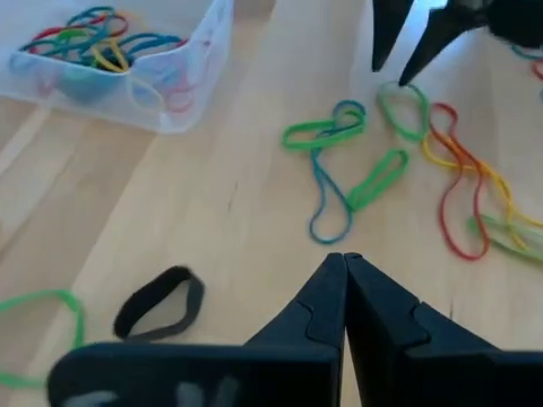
If I drew a straight line from point column 528, row 68 to point column 401, row 120, how long would it be (m)? Just the number.
0.183
Guess how far point column 378, row 236 is from the lens. I need it in m. Just the number.
0.258
Please report the distance between the lens and point column 528, row 68. I need it in m. Just the number.
0.371
For the log: distance between point column 306, row 31 and point column 378, row 236 (m)? Just the number.
0.233
Find the distance between point column 306, row 31 and the camera. I need it in m. Just the number.
0.372
Is it the case that point column 310, row 297 lies farther from the camera than point column 401, row 120?
no
